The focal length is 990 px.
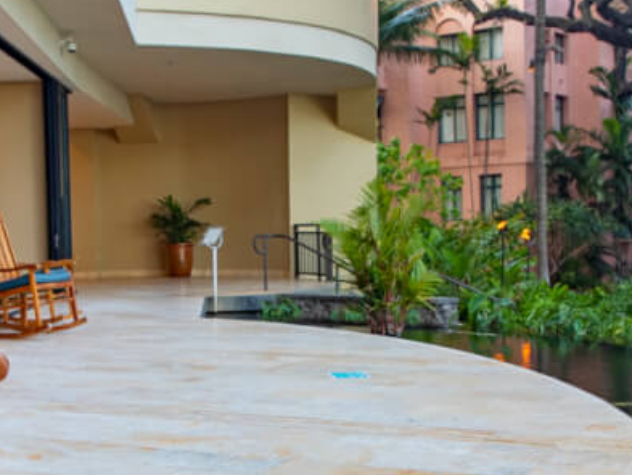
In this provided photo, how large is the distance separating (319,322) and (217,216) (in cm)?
630

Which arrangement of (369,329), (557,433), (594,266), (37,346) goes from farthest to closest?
1. (594,266)
2. (369,329)
3. (37,346)
4. (557,433)

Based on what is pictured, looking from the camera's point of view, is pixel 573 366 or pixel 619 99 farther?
pixel 619 99

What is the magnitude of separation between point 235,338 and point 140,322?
151 cm

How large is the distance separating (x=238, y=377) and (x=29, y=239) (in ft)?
22.7

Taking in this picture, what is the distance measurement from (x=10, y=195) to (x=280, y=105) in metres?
5.43

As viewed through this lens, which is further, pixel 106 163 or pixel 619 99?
pixel 619 99

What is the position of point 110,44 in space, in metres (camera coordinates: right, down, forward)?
(-2.31, -2.15, 11.16)

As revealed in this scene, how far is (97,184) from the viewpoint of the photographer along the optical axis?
16247 mm

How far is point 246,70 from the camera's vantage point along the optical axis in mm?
13225

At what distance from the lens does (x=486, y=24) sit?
23.2 meters

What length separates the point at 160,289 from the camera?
42.1 ft

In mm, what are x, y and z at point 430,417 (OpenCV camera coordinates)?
(447, 712, 3914)

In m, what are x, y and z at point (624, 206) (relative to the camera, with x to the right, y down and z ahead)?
(6.57, -0.63, 21.68)

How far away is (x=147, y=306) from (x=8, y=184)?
8.80 feet

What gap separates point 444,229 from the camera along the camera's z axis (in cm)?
1161

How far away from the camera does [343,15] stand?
509 inches

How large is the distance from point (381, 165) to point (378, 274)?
4284mm

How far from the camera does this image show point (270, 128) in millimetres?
15737

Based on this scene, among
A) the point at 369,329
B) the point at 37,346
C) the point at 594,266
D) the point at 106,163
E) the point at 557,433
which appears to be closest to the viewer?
the point at 557,433

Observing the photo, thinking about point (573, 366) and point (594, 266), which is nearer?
point (573, 366)

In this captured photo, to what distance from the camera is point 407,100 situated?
23247 millimetres

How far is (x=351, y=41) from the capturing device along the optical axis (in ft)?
43.2
